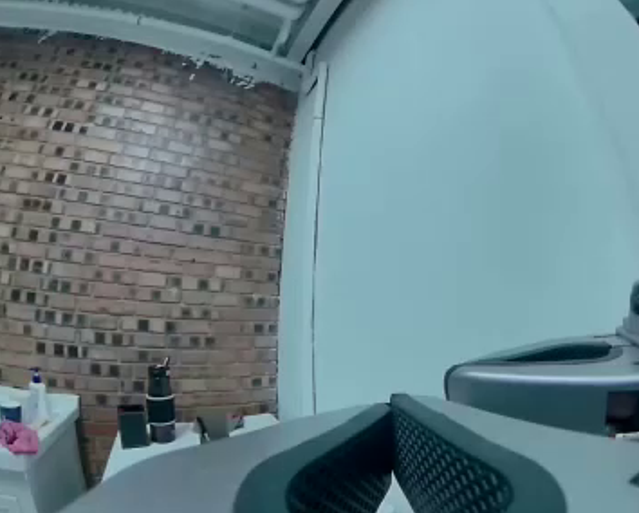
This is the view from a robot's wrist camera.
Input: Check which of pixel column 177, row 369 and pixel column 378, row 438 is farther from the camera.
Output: pixel column 177, row 369
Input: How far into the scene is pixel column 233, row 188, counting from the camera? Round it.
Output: ~127 cm
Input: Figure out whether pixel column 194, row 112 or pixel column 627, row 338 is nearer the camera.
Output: pixel column 627, row 338
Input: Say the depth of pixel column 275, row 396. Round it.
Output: ~118 cm
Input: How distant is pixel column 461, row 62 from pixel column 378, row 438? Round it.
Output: ~64 cm
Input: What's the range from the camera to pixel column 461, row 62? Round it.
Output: ~44 cm
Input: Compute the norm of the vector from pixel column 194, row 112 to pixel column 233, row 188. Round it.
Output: ~43 cm
